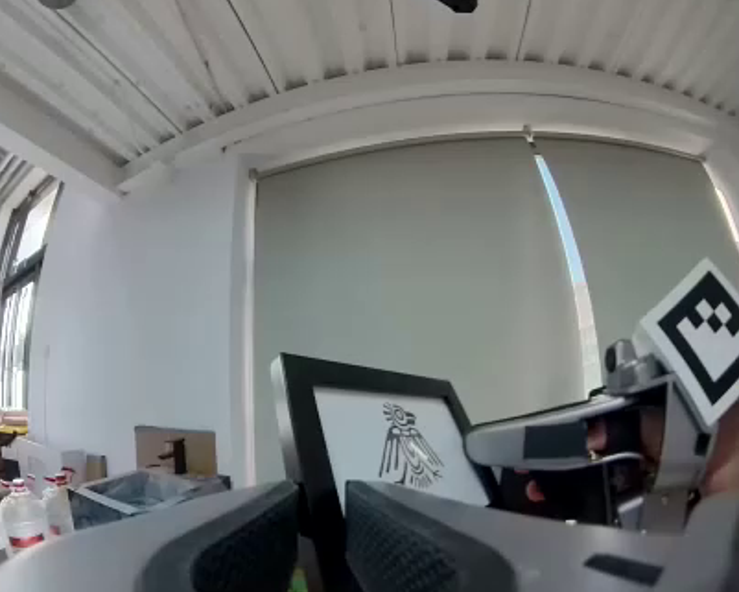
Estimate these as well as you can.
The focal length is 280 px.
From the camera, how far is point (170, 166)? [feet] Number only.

5.4

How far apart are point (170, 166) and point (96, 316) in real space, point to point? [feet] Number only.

4.0

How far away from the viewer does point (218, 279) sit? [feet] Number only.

4.4

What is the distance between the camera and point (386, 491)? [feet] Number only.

0.3

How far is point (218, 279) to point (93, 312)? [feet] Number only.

4.0

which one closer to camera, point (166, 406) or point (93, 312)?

point (166, 406)

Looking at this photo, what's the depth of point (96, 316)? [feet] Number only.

4.7

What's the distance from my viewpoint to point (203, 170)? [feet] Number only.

5.4

